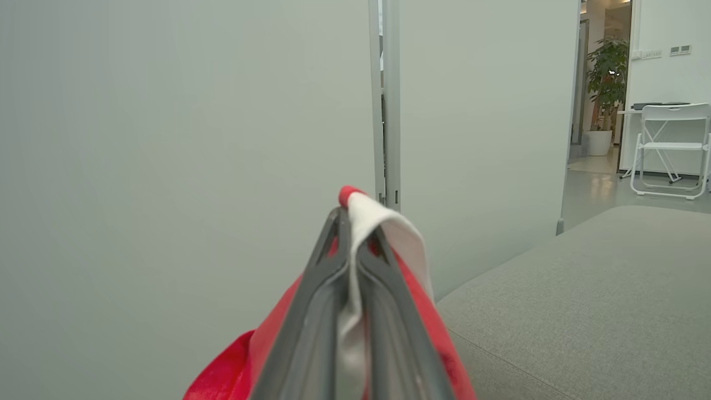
which farther the spot at (416, 69) or the white folding chair at (673, 145) = the white folding chair at (673, 145)
the spot at (604, 375) compared to the spot at (277, 170), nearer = the spot at (604, 375)
nearest pick (the spot at (617, 88), the spot at (13, 126)) = the spot at (13, 126)
spatial distance the spot at (617, 88) to the spot at (13, 126) = 541.7 centimeters
the spot at (13, 268) depth estimate = 44.3 centimeters
depth to the spot at (128, 177) = 52.2 centimeters
